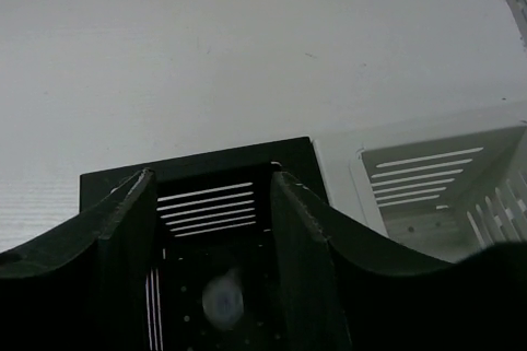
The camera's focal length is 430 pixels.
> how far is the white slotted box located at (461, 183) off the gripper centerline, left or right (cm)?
right 13.7
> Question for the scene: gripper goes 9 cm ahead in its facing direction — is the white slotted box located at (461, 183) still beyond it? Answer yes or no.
No
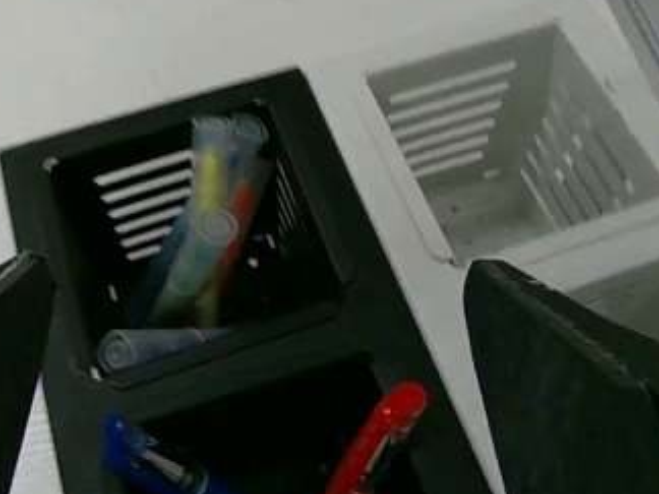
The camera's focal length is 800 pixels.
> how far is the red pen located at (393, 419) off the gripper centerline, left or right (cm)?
right 3.5
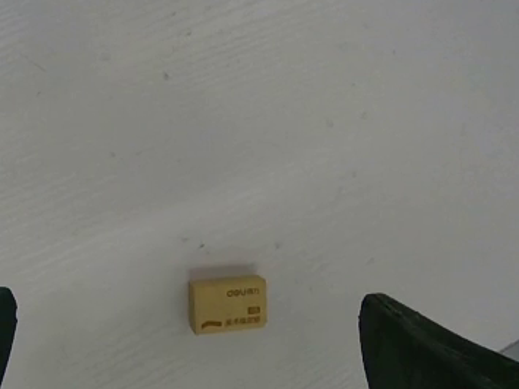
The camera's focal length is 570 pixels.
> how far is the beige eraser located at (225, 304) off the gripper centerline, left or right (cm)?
right 1.4
